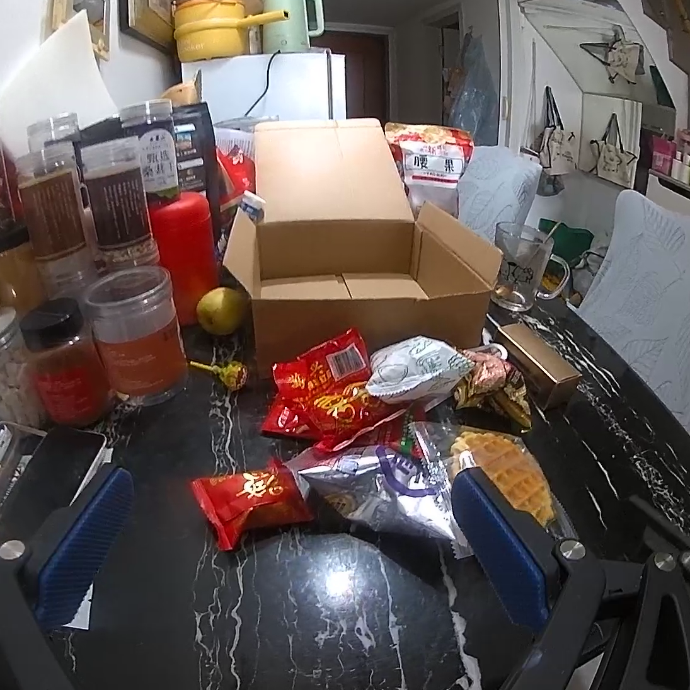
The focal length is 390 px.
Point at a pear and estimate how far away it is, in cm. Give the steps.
Pixel: (221, 310)
Opposite edges: (200, 300), (242, 321)
Apparent span = sqrt((242 - 200)**2 + (321 - 300)**2) = 47 px
Actual span ~ 5.4 cm
Distance = focal length * actual span / apparent span = 390 * 5.4 / 47 = 44.8 cm
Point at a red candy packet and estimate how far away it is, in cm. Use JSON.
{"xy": [263, 498], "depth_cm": 23.3}
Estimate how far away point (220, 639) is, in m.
0.180
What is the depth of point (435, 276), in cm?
48.2
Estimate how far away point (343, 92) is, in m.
1.014
